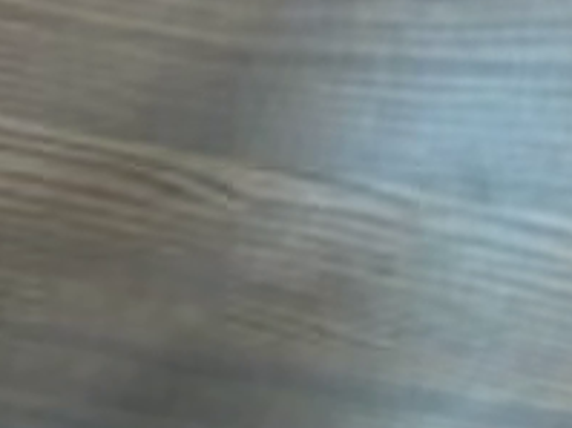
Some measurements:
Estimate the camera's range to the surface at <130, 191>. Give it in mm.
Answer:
349 millimetres
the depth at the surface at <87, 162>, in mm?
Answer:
349 millimetres
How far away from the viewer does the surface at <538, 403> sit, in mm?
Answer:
347 millimetres
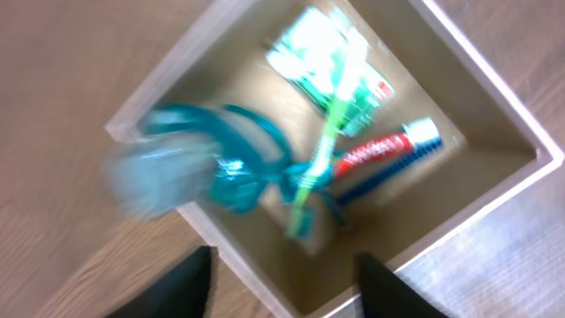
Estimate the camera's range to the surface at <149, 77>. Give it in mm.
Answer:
285 millimetres
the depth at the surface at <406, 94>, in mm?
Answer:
247 millimetres
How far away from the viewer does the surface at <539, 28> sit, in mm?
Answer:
225 millimetres
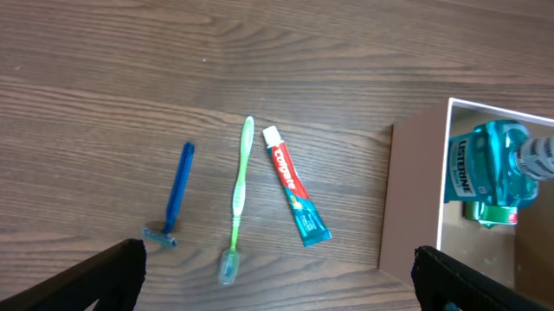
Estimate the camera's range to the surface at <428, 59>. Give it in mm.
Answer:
386 millimetres
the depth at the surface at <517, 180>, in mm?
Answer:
227 millimetres
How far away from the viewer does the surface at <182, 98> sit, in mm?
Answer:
335 millimetres
